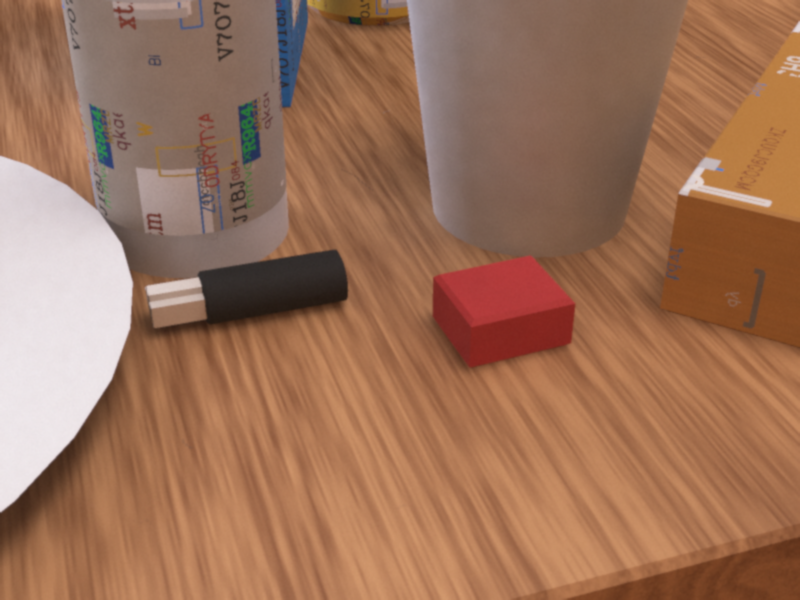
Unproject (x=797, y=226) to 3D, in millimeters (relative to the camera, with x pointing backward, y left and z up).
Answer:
(-293, -103, 19)

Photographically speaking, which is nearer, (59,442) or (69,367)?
(59,442)

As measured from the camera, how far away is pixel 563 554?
0.248 m

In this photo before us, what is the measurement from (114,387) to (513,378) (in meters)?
0.105

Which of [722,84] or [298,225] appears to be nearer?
[298,225]

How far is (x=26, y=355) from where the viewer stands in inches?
11.36

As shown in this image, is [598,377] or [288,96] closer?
[598,377]

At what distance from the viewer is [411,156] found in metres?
0.408

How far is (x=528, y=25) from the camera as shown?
30.0 cm

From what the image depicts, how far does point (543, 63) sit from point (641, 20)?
0.094ft

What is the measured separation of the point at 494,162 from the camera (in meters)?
0.332

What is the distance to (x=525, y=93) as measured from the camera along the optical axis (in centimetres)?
31.3

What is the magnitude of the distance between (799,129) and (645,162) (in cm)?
7.5

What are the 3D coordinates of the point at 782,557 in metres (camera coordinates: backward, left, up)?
(-0.257, -0.087, -0.059)

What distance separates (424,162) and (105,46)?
0.136 m

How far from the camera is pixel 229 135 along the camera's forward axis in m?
0.320

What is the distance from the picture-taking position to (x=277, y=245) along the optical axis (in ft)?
1.165
